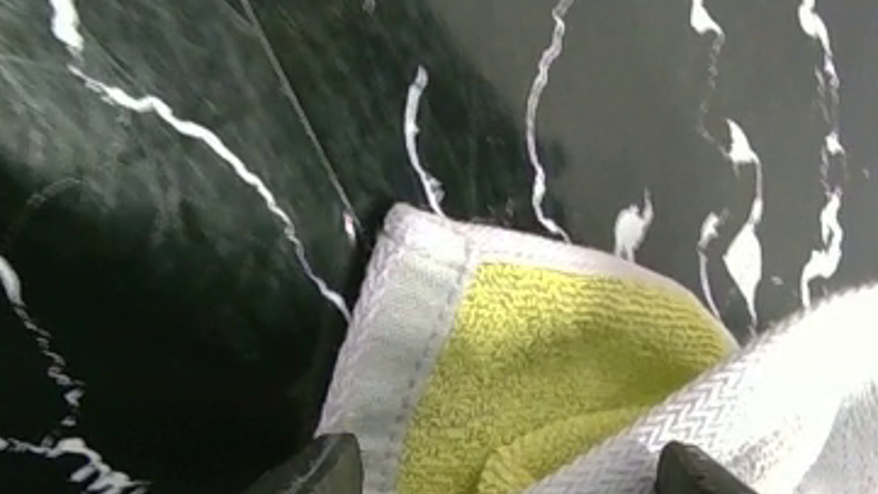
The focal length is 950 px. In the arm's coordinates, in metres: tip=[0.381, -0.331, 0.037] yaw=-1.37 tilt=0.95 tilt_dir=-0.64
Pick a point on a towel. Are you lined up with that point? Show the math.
Towel: at (521, 373)
Where the gripper would land if lowered straight down: (504, 470)
Gap right in the image ≈ 0.020 m
Gap up in the image ≈ 0.007 m
Image right, in the arm's axes = (cos(yaw), sin(yaw)) = (cos(-1.37), sin(-1.37)) = (0.199, -0.980)
Image up, in the arm's axes = (-sin(yaw), cos(yaw)) = (0.980, 0.199)
Move = gap right * image right + gap up * image up = 0.020 * (0.199, -0.980) + 0.007 * (0.980, 0.199) = (0.011, -0.018) m
Target = tip + move = (0.381, -0.331) + (0.011, -0.018) = (0.392, -0.349) m
Length of the move = sqrt(0.011^2 + (-0.018)^2) = 0.021 m
Lined up (within 0.02 m)? 0.021 >= 0.02, so no
